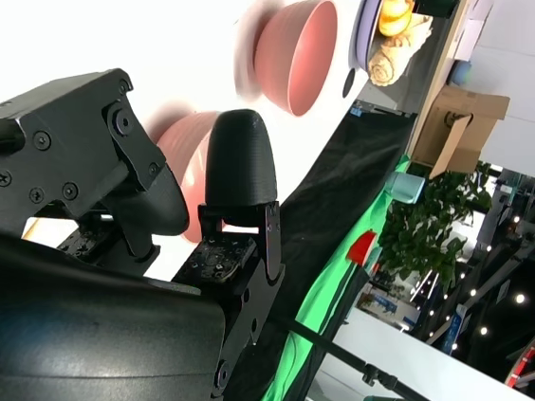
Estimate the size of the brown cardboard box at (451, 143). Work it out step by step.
Physical span ≈ 34.9 cm
Edges: (436, 175), (476, 94)
Span in the image = √((476 − 436)² + (175 − 94)²) = 90 px
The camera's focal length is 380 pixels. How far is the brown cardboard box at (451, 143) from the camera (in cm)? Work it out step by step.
Distance = focal length × physical span / span in the image = 380 × 34.9 / 90 = 147.4 cm
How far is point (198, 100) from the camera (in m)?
0.351
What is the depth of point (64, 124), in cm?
7.4
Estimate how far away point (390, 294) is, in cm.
453.7
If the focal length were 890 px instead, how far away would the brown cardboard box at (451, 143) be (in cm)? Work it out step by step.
Distance = focal length × physical span / span in the image = 890 × 34.9 / 90 = 345.1 cm
